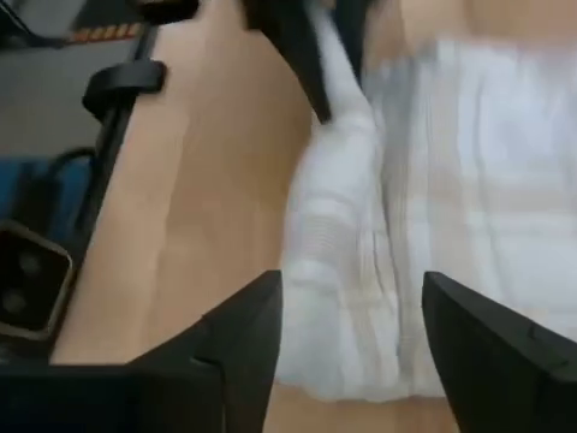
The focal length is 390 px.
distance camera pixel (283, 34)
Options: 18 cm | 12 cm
18 cm
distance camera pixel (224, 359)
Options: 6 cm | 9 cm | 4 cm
6 cm
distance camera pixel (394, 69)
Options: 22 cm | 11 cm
22 cm
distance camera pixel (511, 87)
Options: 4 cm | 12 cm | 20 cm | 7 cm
20 cm
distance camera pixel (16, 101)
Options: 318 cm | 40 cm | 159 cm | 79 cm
159 cm
